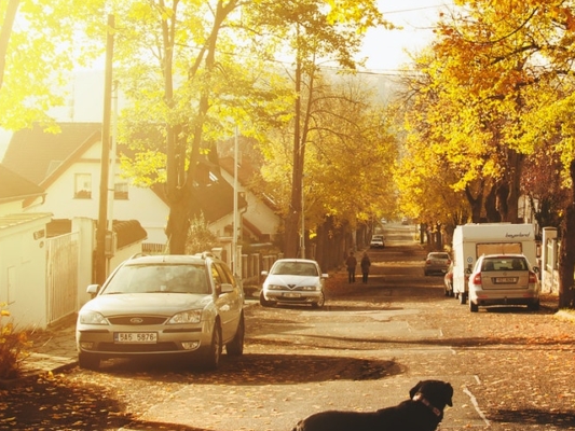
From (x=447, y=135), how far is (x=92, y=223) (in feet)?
30.6

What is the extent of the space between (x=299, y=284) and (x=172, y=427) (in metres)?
25.5

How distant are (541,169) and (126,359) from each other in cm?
3695

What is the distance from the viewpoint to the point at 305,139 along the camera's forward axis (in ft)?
160

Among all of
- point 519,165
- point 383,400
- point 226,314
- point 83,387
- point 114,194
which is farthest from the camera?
point 114,194

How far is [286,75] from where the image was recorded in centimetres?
4196

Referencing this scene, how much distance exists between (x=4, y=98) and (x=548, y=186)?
37.1 metres

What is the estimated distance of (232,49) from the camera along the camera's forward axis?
35413mm

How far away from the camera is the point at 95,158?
57622mm

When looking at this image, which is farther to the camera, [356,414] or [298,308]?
[298,308]

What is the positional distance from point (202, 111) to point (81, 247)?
7087 mm

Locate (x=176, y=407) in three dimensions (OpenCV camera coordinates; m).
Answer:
(-1.12, 1.97, 12.08)

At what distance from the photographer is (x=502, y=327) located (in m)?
25.7

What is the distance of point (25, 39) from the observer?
1695 cm

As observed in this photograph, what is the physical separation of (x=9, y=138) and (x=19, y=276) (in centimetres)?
4913

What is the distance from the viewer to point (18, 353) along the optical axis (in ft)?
51.1

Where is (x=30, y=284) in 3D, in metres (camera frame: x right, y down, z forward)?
(-5.02, 1.35, 23.25)

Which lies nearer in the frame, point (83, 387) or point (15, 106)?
point (83, 387)

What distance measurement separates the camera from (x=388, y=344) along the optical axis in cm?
2140

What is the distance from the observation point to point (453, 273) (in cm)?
4308

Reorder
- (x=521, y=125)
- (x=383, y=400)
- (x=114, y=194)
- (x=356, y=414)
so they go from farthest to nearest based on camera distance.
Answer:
1. (x=114, y=194)
2. (x=521, y=125)
3. (x=383, y=400)
4. (x=356, y=414)

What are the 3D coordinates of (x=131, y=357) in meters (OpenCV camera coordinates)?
(-2.01, 1.83, 15.25)

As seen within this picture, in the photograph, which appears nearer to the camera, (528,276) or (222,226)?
(528,276)
